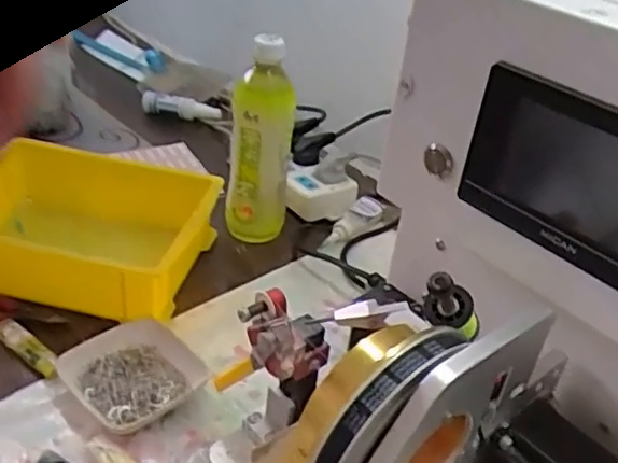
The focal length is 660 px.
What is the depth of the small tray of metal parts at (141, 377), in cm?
54.5
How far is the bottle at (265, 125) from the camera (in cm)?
70.9
